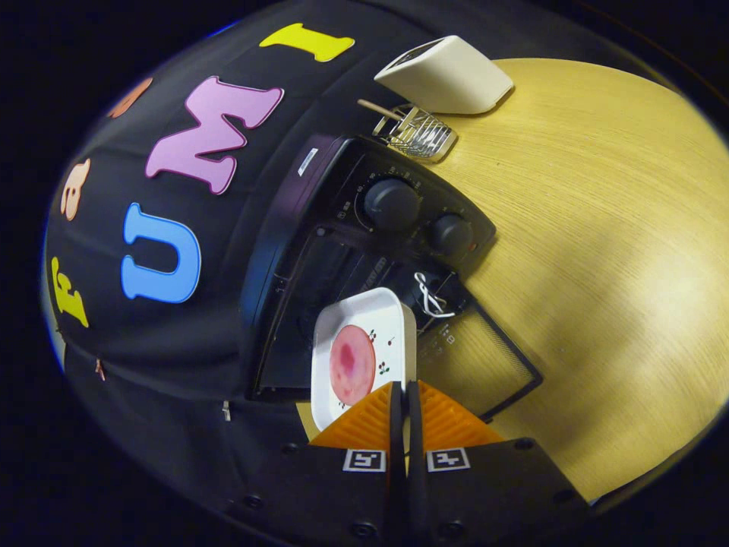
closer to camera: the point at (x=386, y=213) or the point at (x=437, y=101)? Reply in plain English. Of the point at (x=386, y=213) and the point at (x=437, y=101), the one in front from the camera's view is the point at (x=386, y=213).
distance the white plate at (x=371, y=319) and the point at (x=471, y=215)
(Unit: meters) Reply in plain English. Going straight from the white plate at (x=371, y=319) to the point at (x=471, y=215) covers 0.132 m.
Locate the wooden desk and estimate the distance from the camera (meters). (x=614, y=251), 0.132 m
